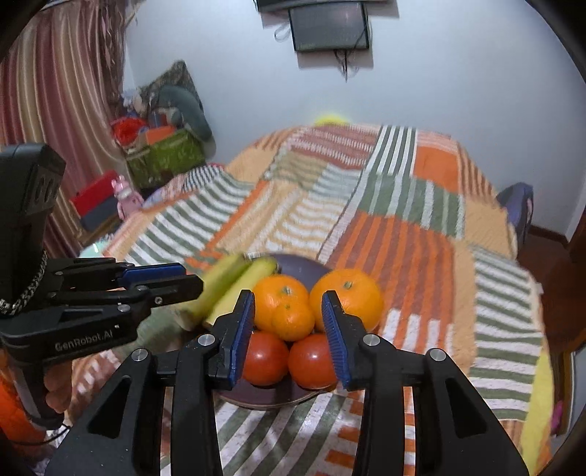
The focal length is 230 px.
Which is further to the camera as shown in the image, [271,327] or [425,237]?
[425,237]

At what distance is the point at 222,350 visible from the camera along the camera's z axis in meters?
0.072

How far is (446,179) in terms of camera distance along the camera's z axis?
1.259 ft

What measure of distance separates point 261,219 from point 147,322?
0.771 ft

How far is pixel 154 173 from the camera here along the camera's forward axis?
4.171ft

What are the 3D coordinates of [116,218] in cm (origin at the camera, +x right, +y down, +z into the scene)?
(-77.9, -11.0, 82.3)

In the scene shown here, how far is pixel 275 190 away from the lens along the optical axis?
0.411 meters

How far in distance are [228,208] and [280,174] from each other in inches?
4.77

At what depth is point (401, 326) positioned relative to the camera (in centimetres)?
19.7

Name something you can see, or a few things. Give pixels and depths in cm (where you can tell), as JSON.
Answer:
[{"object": "small mandarin", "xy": [293, 319], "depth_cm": 16.7}, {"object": "dark mounted screen", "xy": [327, 29]}, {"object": "large orange", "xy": [279, 298], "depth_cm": 20.1}]

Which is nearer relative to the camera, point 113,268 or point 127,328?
point 127,328

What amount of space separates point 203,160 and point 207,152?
0.071 meters

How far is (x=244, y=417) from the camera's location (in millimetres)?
154

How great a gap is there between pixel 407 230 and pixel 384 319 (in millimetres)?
164

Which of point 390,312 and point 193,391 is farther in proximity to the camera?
point 390,312

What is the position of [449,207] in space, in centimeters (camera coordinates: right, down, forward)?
(29.4, -6.4, 32.6)

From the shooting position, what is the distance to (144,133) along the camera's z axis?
109.5 centimetres

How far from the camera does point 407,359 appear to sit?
0.066 m
